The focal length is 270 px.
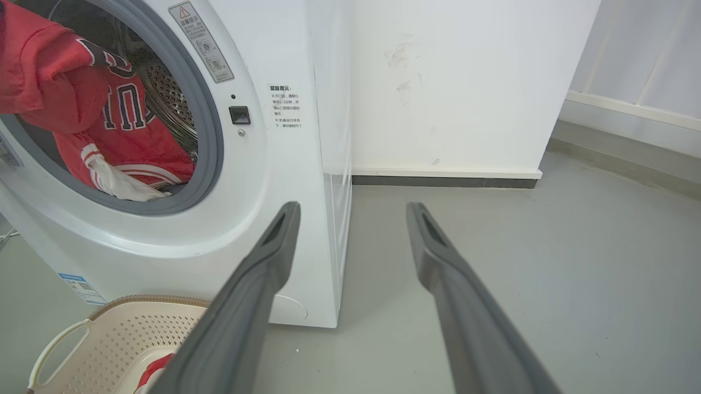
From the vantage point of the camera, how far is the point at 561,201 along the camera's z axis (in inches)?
36.29

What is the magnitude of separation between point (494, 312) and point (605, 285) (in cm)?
86.0

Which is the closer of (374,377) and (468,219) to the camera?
(374,377)

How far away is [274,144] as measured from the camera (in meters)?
0.325

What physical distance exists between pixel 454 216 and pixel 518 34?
56.0cm

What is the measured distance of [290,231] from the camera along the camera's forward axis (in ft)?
0.314

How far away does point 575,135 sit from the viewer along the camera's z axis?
122.4cm

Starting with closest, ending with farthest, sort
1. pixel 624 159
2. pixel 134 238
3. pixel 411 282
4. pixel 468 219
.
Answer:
pixel 134 238 < pixel 411 282 < pixel 468 219 < pixel 624 159

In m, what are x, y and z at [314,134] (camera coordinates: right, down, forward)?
(-0.040, -0.069, 0.315)

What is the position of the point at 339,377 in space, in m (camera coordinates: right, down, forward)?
(-0.016, 0.358, 0.514)

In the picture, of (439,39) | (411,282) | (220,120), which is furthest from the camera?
(439,39)

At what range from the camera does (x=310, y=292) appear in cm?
49.9

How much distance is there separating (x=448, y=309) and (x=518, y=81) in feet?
3.134

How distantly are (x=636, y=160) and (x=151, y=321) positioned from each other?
167.4 centimetres

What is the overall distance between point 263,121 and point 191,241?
0.289m

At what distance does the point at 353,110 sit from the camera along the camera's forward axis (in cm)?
91.4

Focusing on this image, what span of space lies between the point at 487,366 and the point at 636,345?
2.579 ft

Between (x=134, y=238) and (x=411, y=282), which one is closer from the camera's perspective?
(x=134, y=238)

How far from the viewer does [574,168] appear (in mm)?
1096

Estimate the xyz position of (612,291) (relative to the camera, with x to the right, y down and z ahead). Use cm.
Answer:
(64.7, 24.2, 62.6)

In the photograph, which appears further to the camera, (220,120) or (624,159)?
(624,159)

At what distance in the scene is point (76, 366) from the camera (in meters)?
0.429

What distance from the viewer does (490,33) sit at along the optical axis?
0.743m
